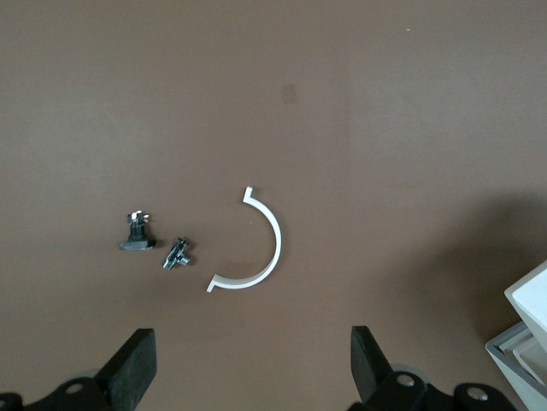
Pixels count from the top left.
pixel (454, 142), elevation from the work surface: 0.0 cm.
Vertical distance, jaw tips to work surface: 40.9 cm.
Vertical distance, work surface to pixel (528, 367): 10.2 cm.
